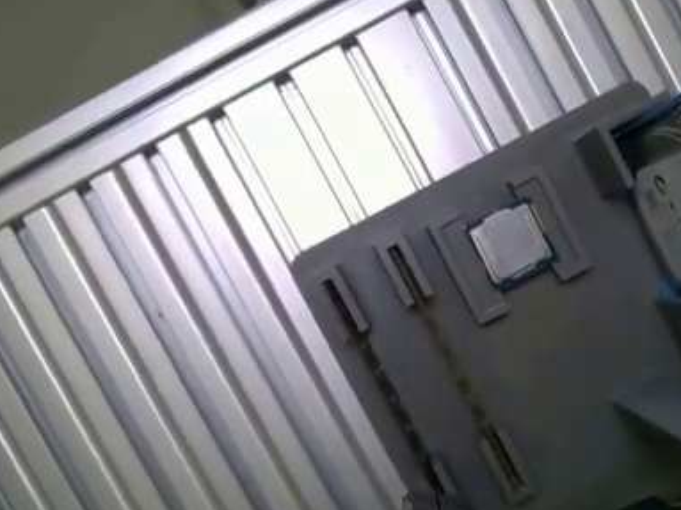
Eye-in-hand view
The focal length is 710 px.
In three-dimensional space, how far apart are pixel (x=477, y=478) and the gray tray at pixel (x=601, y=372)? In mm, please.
85 millimeters.
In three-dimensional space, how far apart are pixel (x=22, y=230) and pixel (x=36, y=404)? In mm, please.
92 millimeters.
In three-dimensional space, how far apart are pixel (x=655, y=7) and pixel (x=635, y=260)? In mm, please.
133 millimeters.
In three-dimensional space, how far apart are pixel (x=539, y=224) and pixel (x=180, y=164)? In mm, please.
188 millimeters.
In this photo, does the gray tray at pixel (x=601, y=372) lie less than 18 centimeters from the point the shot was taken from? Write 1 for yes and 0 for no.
0
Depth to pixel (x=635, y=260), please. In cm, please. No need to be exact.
35 centimeters.
